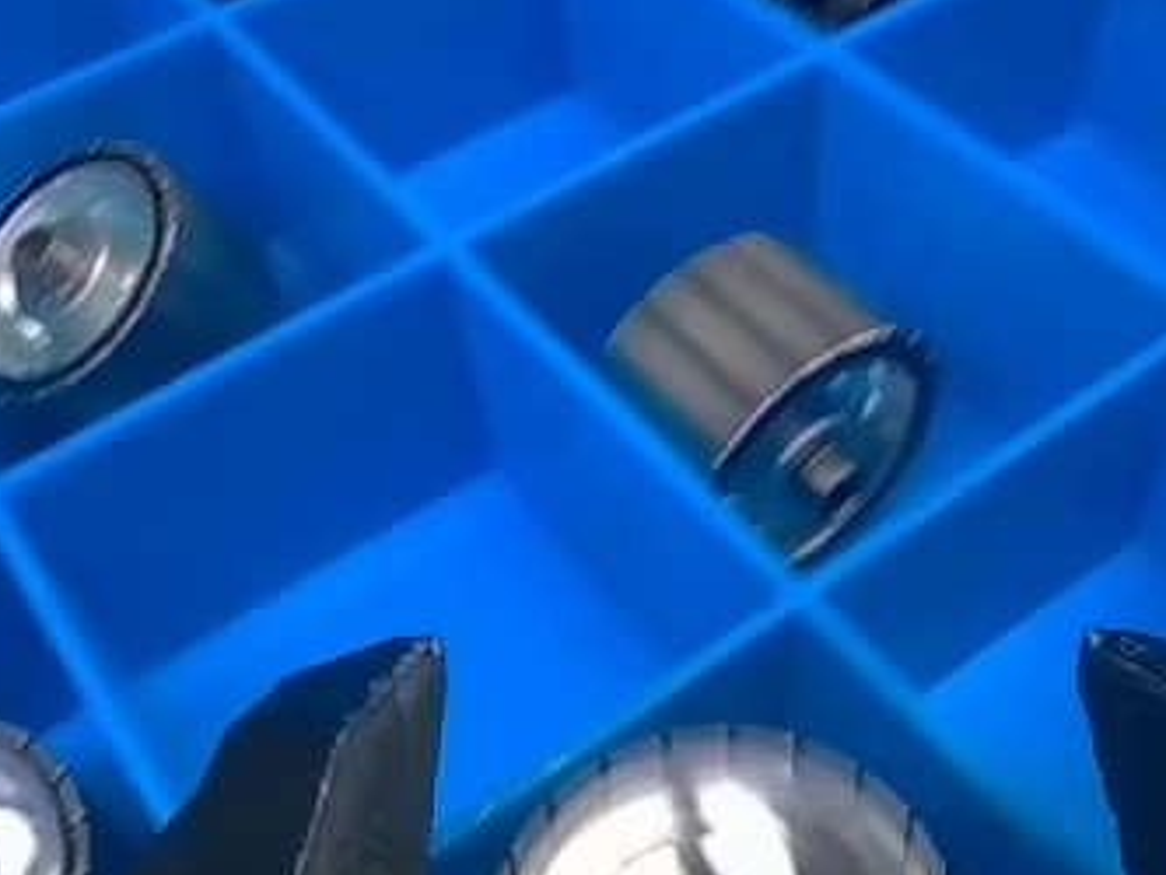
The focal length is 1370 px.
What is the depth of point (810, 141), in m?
0.16
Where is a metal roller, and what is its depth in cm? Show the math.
Pixel: (761, 358)
Edges: (676, 270), (886, 480)
Size in pixels = √((886 - 676)² + (480 - 270)²) = 297 px
True size ≈ 3.2 cm
Distance = focal length × true size / size in pixels = 1370 × 3.2 / 297 = 14.8 cm
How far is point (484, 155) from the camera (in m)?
0.20
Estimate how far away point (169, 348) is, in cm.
15.8
